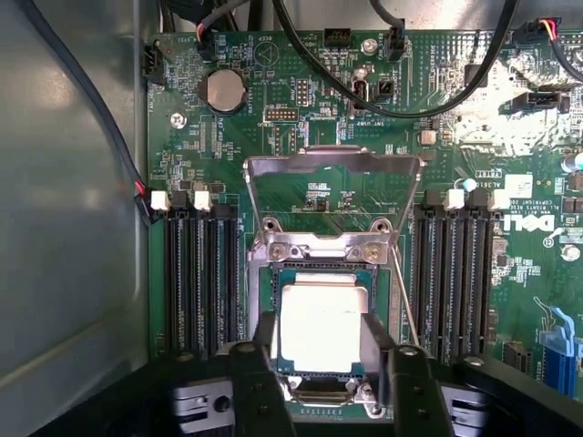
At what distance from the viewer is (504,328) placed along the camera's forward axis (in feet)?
0.59

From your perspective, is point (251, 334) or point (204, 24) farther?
point (251, 334)

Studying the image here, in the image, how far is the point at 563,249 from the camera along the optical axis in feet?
0.57

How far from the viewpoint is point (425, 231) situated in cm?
17.4

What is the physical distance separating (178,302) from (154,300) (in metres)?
0.01

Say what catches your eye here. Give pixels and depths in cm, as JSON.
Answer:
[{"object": "motherboard", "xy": [510, 137], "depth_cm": 17.3}, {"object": "open socket", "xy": [321, 248], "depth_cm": 17.3}]

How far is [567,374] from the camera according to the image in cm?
16.9

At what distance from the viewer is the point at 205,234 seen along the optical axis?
0.589 ft

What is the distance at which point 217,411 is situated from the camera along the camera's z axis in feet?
0.32

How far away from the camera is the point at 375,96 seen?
6.65 inches

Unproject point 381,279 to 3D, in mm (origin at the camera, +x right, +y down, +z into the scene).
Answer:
(45, 28, 178)

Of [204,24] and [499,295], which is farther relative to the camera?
[499,295]

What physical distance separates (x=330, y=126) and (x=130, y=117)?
0.10m

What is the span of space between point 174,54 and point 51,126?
0.273 feet

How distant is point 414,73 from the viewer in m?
0.17

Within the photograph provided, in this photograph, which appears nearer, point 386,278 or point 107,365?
point 107,365

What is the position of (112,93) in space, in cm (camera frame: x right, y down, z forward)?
(-7.8, -5.6, 15.5)

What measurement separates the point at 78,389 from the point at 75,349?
0.02 meters
